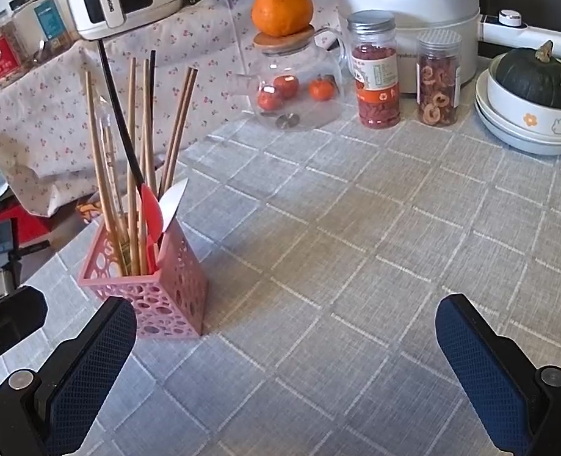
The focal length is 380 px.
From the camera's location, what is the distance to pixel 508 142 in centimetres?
38.8

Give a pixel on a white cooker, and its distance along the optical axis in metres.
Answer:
(408, 8), 0.394 metres

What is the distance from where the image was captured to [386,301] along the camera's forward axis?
31.6cm

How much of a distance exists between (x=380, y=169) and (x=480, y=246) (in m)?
0.152

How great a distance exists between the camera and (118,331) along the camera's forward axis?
9.4 cm

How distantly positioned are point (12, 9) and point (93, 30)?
0.197 meters

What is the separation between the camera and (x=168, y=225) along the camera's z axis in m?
0.293

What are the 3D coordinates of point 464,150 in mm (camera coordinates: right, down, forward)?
(225, -91, 412)

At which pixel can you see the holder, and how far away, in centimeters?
(151, 283), 26.3 centimeters

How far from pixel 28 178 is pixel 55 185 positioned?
0.068 metres

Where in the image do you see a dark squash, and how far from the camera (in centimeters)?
(535,78), 32.4 centimeters

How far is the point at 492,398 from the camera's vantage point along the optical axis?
73 millimetres

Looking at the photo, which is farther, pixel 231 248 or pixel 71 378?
pixel 231 248

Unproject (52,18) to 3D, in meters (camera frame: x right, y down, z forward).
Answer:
(-0.450, -0.393, 0.548)

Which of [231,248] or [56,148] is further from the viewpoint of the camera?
[56,148]

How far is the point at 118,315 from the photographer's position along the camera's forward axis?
95 millimetres

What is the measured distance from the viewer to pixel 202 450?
0.260 m

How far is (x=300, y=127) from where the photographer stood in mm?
514

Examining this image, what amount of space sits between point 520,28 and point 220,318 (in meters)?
0.531

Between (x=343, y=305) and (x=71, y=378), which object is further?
(x=343, y=305)
